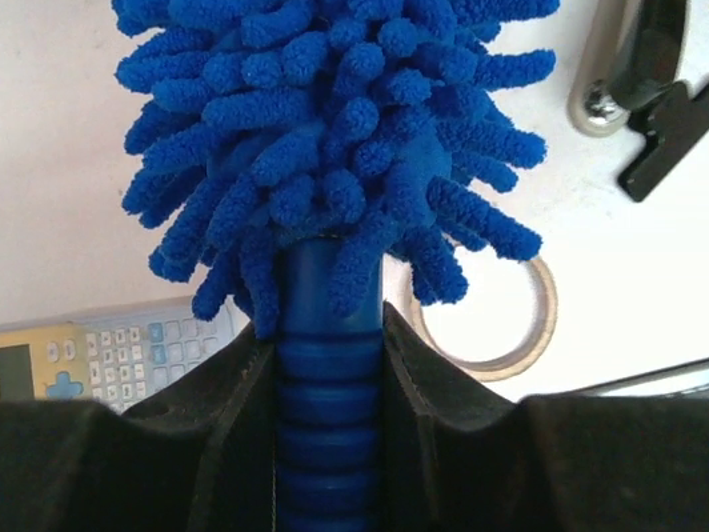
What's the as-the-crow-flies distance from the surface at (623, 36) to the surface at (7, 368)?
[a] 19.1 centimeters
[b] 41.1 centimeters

[b] 41.1 centimeters

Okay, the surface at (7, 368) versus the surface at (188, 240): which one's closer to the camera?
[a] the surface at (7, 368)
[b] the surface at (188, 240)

[b] the surface at (188, 240)

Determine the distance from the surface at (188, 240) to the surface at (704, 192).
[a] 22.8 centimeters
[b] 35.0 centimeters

[b] 35.0 centimeters

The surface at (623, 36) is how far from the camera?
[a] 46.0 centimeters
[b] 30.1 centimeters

[b] 30.1 centimeters

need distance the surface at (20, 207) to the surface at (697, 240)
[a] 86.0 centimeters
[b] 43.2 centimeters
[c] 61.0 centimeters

[b] 43.2 centimeters

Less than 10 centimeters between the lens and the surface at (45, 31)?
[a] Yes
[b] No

[b] No

